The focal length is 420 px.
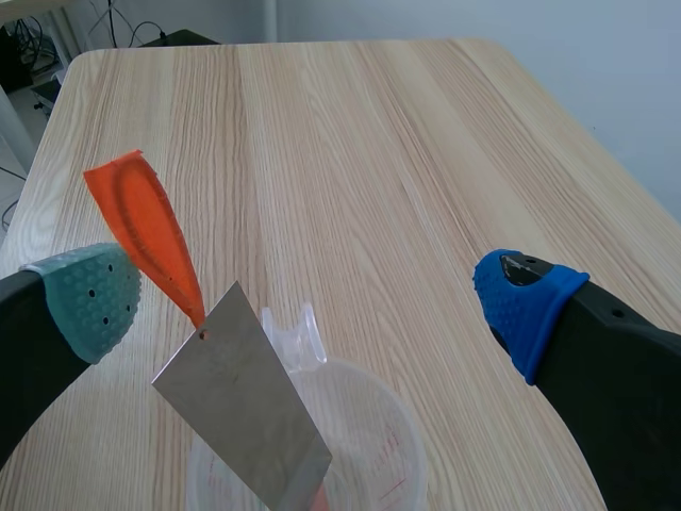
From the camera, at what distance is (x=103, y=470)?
0.233 metres

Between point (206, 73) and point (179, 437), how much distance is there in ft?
1.443

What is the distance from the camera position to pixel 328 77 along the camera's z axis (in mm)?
533

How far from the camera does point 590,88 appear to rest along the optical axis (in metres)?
0.621

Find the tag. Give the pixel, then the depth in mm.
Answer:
(145, 228), 98 mm

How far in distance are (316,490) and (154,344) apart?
5.89 inches

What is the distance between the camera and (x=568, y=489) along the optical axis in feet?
0.789

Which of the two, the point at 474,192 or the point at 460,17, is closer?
the point at 474,192

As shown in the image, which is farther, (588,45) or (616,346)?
(588,45)

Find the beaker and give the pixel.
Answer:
(367, 437)

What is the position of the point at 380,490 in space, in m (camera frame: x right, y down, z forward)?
(0.018, 0.129, 0.224)

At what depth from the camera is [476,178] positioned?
1.378 ft

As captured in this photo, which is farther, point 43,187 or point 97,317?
point 43,187

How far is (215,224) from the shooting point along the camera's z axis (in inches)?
14.15

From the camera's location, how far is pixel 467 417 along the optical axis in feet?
0.868

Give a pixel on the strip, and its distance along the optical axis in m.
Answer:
[245, 414], 0.165 m

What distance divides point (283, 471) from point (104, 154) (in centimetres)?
36.4

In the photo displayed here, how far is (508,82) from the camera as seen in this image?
55.5cm

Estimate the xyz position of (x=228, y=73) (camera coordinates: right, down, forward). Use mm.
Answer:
(-151, -227, 524)

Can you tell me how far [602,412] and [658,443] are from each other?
0.011m
